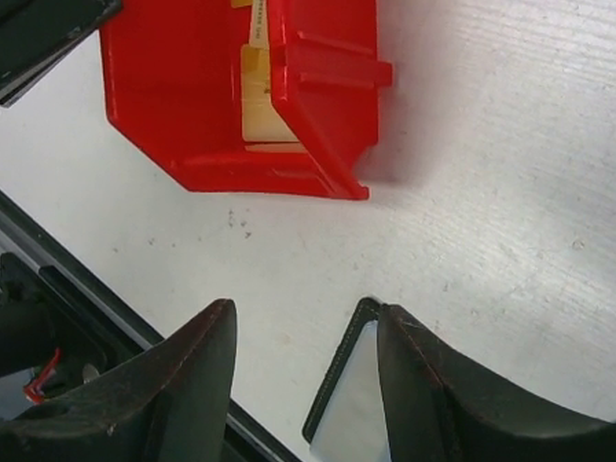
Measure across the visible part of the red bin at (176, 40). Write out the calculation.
Real size: about 13.0 cm
Edges: (103, 58), (377, 58)
Apparent size = 377 - 103 = 274 px
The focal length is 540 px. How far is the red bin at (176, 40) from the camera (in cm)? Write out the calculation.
Distance from the camera = focal length * real size / apparent size = 540 * 13.0 / 274 = 25.6 cm
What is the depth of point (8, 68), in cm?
23.2
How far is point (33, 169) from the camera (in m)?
0.49
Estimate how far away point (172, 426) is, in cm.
8.1
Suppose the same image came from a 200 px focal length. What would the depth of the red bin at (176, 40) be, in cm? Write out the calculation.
Distance from the camera = focal length * real size / apparent size = 200 * 13.0 / 274 = 9.5 cm
